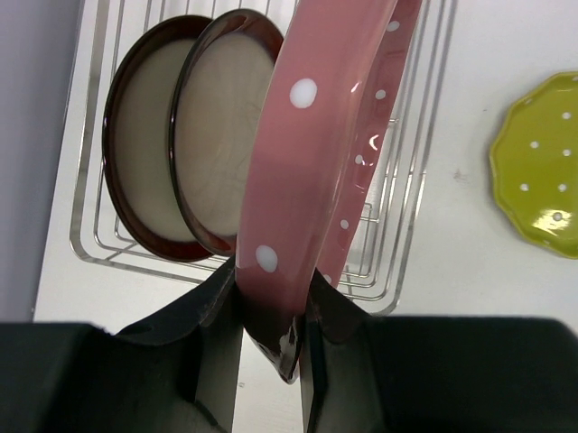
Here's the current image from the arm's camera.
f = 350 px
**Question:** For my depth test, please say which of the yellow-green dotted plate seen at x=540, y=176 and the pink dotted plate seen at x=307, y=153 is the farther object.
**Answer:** yellow-green dotted plate

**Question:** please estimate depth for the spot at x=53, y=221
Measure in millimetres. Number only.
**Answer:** 452

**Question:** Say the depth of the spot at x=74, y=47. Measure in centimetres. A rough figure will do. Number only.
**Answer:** 45

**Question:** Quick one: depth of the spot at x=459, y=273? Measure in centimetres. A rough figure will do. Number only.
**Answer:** 40

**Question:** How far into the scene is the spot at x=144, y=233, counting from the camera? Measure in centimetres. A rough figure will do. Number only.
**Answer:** 27

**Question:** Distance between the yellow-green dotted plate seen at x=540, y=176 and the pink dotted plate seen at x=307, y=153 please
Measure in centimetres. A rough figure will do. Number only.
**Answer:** 40

